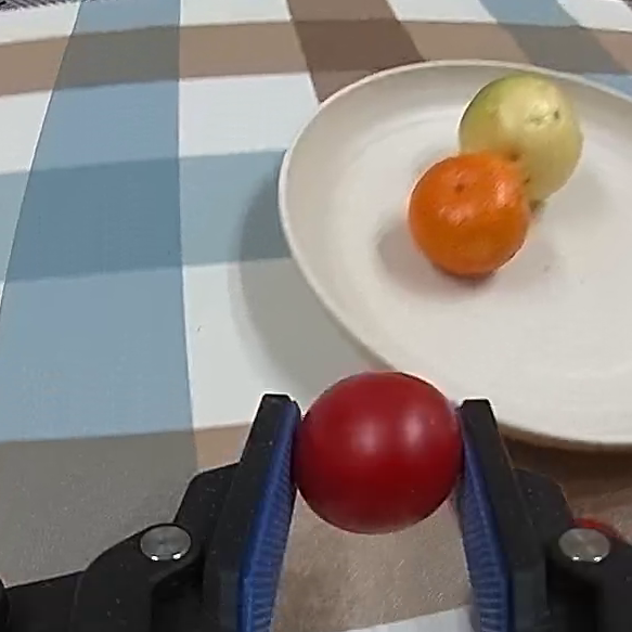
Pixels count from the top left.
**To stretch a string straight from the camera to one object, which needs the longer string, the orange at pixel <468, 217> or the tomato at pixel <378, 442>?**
The orange.

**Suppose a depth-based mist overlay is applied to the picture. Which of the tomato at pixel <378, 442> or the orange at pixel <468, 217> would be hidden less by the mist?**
The tomato.

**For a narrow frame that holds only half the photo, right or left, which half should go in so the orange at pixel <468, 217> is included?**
Right.

